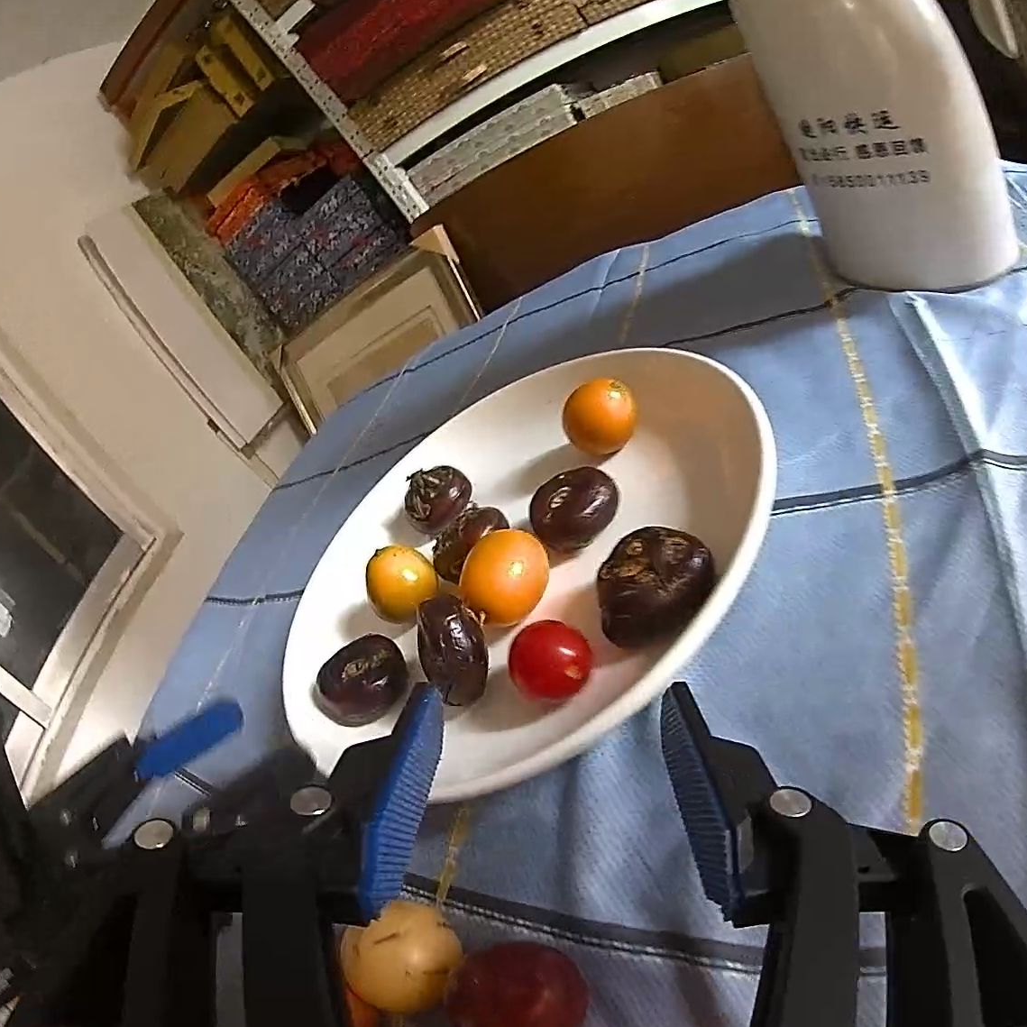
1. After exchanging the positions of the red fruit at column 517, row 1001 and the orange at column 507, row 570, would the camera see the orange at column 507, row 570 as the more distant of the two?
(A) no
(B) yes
(A) no
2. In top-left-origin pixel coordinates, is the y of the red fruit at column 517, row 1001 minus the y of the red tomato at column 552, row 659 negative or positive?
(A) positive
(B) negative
(A) positive
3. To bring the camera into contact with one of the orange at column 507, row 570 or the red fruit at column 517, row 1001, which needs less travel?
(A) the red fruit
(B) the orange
(A) the red fruit
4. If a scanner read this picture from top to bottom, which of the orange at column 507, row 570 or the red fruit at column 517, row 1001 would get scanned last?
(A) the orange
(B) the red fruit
(B) the red fruit
